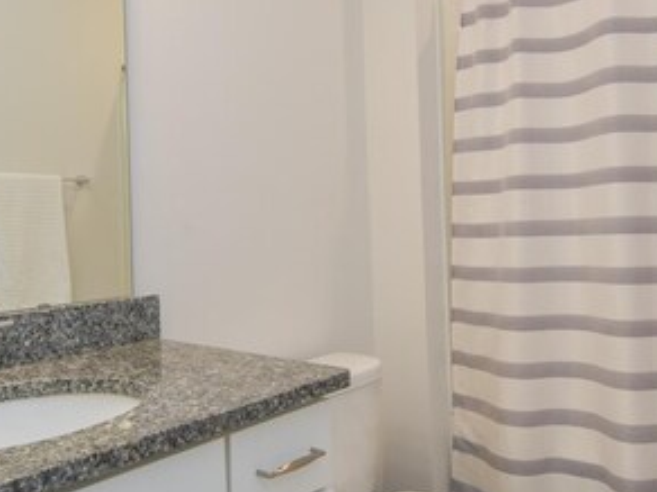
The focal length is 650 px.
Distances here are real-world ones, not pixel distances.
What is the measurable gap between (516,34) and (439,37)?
246mm

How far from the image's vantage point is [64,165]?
133cm

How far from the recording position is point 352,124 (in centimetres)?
202

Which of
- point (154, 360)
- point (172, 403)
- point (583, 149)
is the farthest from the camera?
point (583, 149)

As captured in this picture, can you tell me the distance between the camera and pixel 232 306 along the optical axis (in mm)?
1649

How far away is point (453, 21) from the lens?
2.04 meters

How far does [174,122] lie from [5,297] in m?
0.54

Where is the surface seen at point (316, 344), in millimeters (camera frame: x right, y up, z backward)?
(-42, -281, -1907)

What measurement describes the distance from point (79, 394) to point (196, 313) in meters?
0.47

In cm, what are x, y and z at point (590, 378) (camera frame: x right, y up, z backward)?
(68, -34, -179)

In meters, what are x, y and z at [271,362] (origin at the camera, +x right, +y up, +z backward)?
(-0.11, -0.21, -1.17)

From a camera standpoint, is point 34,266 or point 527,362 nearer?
point 34,266

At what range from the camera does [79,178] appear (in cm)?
135

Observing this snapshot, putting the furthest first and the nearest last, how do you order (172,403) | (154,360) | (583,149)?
(583,149)
(154,360)
(172,403)

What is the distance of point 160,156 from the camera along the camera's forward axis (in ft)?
4.83

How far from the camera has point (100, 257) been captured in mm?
1368

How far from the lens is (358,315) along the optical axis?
2.04m

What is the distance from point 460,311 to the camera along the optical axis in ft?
6.54

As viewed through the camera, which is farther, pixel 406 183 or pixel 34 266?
pixel 406 183

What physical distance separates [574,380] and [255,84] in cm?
116

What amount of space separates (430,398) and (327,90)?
38.1 inches

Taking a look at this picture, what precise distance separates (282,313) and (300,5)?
879mm

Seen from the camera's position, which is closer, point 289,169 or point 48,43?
point 48,43
